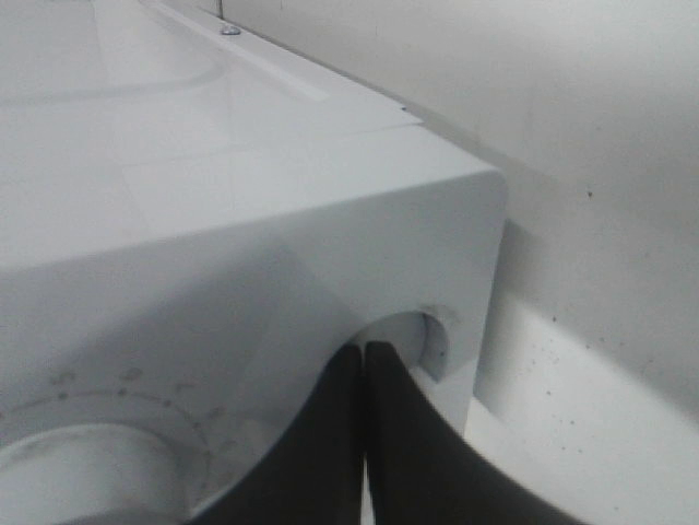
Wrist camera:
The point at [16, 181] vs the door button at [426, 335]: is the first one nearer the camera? Yes.
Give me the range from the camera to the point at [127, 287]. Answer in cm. 8.1 centimetres.
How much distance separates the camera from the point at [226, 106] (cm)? 13.8 centimetres.
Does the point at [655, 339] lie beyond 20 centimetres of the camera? No.
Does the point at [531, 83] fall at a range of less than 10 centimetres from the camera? No.
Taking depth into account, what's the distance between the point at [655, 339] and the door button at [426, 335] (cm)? 4.7 centimetres.
